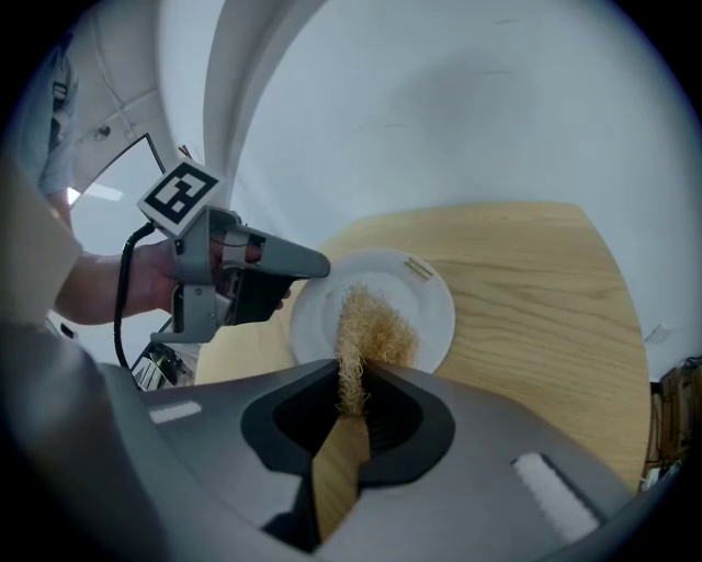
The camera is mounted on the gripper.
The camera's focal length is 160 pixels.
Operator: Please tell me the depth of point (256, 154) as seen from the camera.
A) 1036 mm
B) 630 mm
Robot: B
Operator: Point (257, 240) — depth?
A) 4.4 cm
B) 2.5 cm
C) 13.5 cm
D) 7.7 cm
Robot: C
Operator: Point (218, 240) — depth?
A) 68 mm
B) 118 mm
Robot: B
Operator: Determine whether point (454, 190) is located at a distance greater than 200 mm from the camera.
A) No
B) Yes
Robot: B
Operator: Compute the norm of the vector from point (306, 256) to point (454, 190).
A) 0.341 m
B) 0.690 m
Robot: A
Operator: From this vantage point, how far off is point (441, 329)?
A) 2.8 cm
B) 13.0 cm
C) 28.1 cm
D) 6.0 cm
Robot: B
